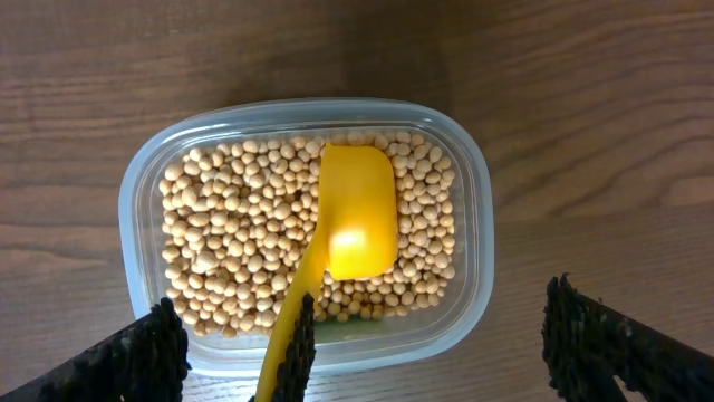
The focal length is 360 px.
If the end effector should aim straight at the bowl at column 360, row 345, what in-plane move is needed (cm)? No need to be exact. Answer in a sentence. Slide 0 centimeters to the right and 6 centimeters down.
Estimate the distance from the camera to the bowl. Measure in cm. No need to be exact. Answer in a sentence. It's roughly 17 centimeters from the lens.
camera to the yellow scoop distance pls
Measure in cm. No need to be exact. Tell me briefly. 15 centimeters or so.
